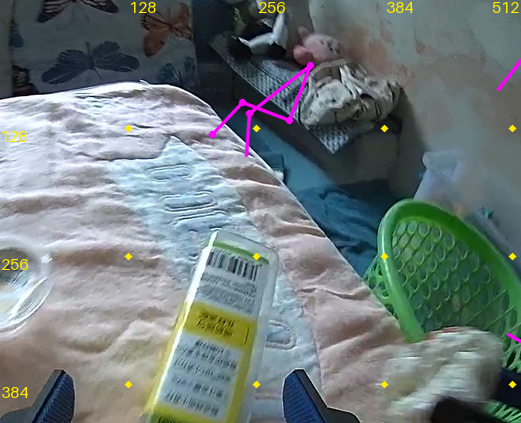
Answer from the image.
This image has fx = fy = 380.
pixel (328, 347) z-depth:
0.237 metres
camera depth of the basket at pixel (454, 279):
0.455 metres
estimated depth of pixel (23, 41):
0.787 metres
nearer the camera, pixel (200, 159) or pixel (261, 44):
Pixel (200, 159)
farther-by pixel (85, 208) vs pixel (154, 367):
0.077 metres
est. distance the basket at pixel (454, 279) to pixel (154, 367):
0.416 metres
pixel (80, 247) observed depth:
0.235 metres
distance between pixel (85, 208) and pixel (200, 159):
0.130 metres
